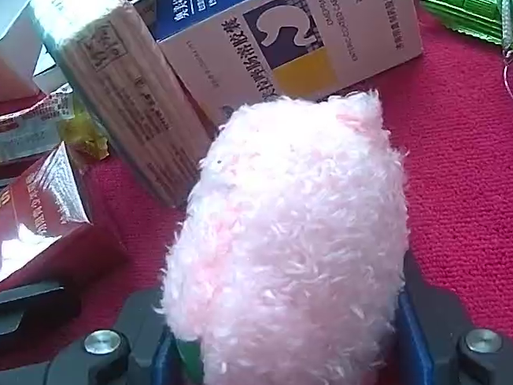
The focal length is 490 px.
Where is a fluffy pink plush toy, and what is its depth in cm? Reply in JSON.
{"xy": [282, 280], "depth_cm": 7.5}
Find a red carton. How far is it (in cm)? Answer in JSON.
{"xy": [46, 227], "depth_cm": 14.8}
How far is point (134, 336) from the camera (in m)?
0.080
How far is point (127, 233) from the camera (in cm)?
16.6
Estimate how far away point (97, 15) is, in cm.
11.7
